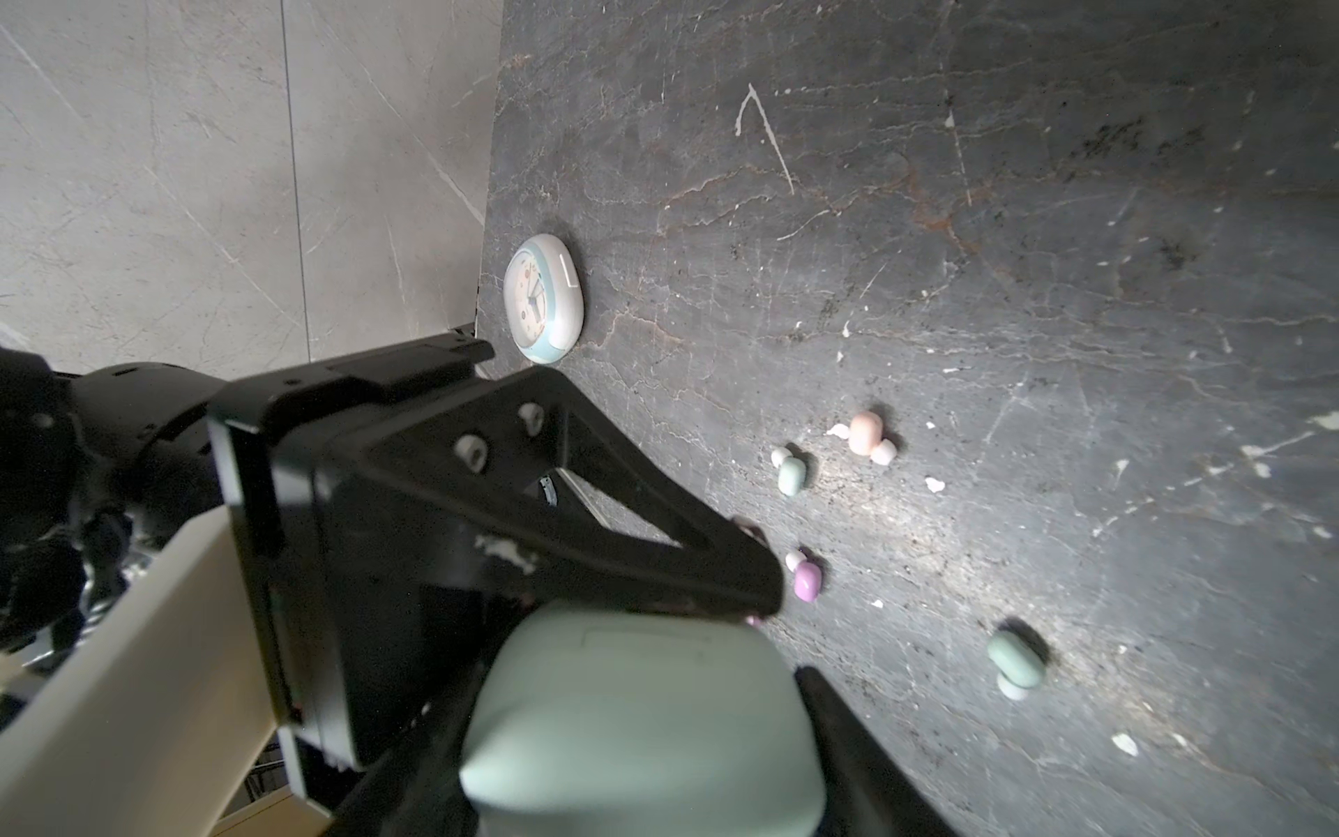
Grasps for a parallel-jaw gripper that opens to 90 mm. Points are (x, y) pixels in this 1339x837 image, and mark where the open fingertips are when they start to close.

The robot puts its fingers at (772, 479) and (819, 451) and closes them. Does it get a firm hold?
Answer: Yes

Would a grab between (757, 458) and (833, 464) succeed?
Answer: Yes

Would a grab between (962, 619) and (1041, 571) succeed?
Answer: No

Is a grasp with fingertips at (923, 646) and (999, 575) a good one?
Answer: No

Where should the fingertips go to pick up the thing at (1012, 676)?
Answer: [[963, 614], [1070, 708]]

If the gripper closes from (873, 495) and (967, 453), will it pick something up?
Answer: No

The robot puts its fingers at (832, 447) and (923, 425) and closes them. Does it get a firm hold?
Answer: Yes

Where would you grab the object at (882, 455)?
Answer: [[841, 451], [910, 423]]

